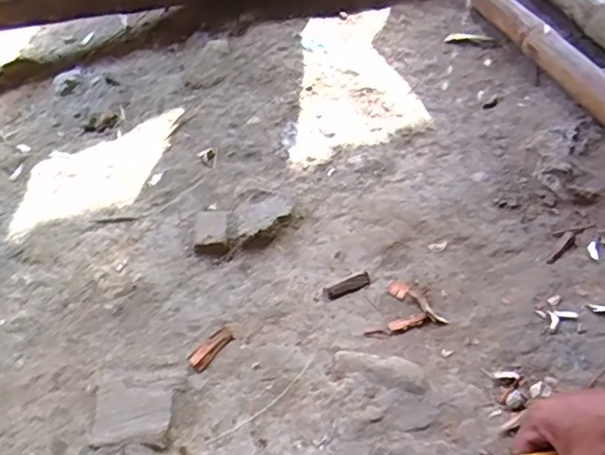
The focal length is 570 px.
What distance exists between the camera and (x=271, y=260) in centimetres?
69.0

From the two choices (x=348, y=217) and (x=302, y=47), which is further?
(x=302, y=47)

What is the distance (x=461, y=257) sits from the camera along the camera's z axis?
679 mm

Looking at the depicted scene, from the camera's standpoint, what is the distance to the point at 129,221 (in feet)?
2.38

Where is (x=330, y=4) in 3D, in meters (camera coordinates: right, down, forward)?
(0.050, -0.396, 1.009)

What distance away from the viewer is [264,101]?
84.8 cm

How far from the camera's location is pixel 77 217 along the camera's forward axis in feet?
2.40

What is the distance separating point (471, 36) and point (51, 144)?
0.68 m

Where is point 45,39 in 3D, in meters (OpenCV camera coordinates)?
(-0.468, -0.342, 1.031)

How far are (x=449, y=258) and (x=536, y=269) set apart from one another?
0.10 meters

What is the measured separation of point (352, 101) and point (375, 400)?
46.5 centimetres

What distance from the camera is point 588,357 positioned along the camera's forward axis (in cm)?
58.1

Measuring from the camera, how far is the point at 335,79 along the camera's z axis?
86.8 cm

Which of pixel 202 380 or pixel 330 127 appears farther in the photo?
pixel 330 127

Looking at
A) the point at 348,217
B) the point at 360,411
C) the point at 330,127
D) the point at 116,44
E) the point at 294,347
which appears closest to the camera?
the point at 360,411

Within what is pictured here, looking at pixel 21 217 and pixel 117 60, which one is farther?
pixel 117 60

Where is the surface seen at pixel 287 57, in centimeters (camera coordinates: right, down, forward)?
(-2.4, -27.0, 89.9)

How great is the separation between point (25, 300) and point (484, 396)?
527mm

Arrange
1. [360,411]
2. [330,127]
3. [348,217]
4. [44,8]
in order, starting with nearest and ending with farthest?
[360,411] → [348,217] → [330,127] → [44,8]

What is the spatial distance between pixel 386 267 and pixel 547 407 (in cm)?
27.0

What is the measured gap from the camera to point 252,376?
60.2 cm

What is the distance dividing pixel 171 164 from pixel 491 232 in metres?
0.43

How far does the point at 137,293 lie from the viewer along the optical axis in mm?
659
